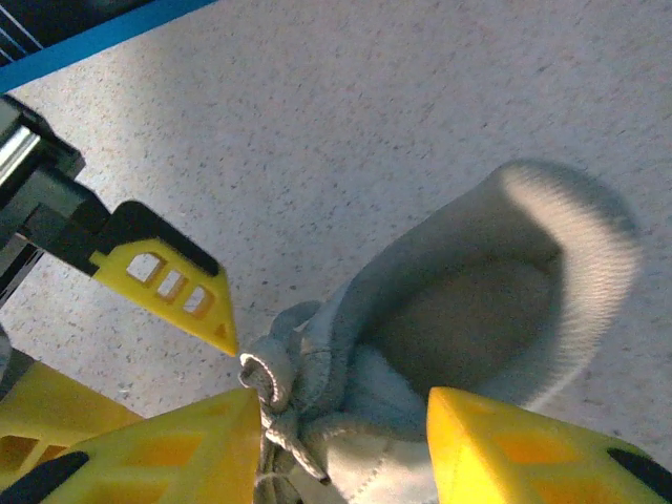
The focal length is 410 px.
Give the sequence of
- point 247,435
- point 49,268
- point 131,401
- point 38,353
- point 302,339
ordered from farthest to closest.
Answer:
1. point 49,268
2. point 38,353
3. point 131,401
4. point 302,339
5. point 247,435

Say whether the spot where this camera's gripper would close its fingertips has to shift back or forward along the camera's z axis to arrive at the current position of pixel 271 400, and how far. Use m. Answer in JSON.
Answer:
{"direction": "forward", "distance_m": 0.017}

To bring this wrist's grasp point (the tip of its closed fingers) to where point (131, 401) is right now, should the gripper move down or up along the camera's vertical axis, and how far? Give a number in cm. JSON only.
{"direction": "down", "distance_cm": 5.1}

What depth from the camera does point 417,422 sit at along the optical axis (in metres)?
0.119

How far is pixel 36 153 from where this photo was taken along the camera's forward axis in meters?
0.112

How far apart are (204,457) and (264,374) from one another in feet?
0.159

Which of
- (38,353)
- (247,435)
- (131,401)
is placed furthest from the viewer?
(38,353)

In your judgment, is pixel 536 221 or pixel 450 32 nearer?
pixel 536 221

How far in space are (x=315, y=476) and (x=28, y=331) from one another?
269mm

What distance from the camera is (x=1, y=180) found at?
0.351ft

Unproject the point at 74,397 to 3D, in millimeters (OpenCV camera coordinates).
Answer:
(-92, 50, 143)

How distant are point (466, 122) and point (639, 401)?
0.596 feet

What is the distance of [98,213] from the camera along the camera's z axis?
0.115m

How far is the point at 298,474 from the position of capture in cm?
11.4

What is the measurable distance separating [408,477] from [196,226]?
22.4 centimetres

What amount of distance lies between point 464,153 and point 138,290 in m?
0.207

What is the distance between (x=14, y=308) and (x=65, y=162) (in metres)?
0.224

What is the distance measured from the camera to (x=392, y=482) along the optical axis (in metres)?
0.105

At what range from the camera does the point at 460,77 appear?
283mm

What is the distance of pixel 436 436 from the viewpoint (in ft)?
0.281

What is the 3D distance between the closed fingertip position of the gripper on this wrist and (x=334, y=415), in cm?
1.8

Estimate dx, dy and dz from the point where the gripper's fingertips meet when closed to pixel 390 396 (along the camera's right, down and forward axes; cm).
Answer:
(1.5, 1.0, 3.7)

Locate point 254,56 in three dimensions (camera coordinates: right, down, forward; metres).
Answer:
(-0.069, -0.166, 0.340)

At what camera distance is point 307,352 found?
0.128m

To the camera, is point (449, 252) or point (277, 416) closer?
point (277, 416)

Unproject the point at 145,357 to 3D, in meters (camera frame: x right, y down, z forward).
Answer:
(-0.117, 0.062, 0.250)

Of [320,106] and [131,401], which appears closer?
[131,401]
